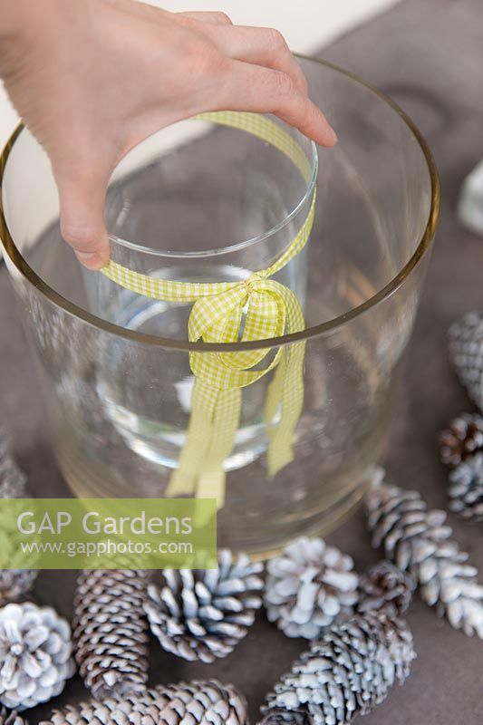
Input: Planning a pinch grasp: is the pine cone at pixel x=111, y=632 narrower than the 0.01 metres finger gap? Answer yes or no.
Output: no
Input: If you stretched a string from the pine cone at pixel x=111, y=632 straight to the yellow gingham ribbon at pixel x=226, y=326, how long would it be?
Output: 0.153 metres
